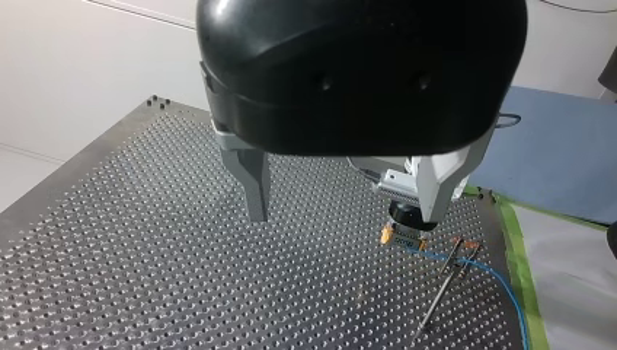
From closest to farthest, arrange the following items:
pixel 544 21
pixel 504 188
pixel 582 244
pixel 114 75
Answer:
1. pixel 582 244
2. pixel 504 188
3. pixel 544 21
4. pixel 114 75

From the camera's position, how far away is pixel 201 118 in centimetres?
99.5

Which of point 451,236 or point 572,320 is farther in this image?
point 451,236

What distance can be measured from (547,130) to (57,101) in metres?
1.656

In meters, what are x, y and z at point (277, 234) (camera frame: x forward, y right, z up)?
(0.737, -0.061, -0.075)

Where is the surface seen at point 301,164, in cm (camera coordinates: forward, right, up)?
(93.7, -2.5, 5.2)

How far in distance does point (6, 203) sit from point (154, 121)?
43.05 inches

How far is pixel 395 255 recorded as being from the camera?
75.7cm

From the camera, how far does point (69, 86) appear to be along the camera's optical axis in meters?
1.609

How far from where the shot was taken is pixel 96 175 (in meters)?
0.754

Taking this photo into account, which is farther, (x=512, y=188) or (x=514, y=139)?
(x=514, y=139)

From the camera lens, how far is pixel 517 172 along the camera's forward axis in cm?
109.3

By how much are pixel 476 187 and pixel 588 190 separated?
274 mm

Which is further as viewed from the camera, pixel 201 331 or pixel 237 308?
pixel 237 308

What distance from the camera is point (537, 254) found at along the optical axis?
34.00 inches

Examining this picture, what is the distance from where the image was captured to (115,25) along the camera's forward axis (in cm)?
143.3

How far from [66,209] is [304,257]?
1.219 ft

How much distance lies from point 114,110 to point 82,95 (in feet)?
0.408

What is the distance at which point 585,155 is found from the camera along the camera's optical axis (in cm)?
110.2

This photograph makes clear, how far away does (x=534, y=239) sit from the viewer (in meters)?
0.904

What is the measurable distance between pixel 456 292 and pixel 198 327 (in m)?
0.407

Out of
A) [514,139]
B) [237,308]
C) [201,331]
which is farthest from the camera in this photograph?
[514,139]

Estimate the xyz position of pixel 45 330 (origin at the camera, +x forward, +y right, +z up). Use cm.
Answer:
(51.1, -30.9, -16.3)
